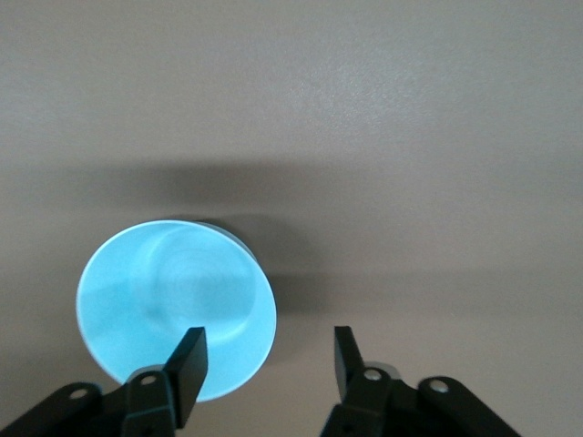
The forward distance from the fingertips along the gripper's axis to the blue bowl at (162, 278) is 3.7 in.
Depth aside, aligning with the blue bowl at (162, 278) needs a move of 3.3 in left and 0.3 in up.
